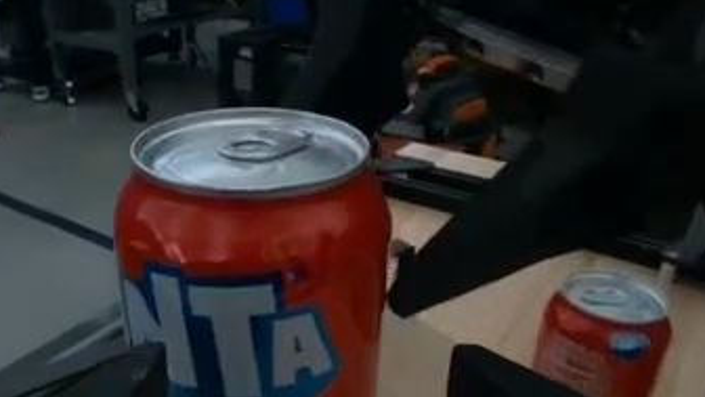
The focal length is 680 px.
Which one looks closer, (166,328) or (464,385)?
(464,385)

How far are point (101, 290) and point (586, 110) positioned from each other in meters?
2.100

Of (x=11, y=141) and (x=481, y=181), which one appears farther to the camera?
(x=11, y=141)

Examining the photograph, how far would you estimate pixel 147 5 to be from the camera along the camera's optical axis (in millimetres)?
3724

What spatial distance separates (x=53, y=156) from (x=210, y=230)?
10.497ft

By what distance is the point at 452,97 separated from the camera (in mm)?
2351

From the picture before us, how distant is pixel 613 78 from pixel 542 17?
0.143ft

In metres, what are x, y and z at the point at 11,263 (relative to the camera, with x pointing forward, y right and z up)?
(2.169, -1.161, -0.216)

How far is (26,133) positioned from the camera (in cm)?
328.5

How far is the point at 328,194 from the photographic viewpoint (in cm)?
14.9

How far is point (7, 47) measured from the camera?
3.832 meters

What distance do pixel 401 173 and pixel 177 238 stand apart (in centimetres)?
70.0

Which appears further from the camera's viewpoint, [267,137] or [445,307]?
[445,307]

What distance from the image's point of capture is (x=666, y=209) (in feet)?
0.618

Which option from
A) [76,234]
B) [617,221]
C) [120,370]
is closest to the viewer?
[120,370]

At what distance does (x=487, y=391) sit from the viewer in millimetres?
94

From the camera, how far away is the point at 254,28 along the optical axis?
3.330 meters

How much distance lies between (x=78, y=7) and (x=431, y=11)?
3.869 m

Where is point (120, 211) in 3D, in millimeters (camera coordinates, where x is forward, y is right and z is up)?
(151, -53, -3)

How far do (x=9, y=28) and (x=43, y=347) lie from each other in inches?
103.02

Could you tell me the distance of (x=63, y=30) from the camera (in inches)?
140.98

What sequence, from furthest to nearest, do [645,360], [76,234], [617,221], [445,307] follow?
1. [76,234]
2. [445,307]
3. [645,360]
4. [617,221]

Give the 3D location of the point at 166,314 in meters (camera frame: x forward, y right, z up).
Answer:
(0.143, -0.041, -0.025)
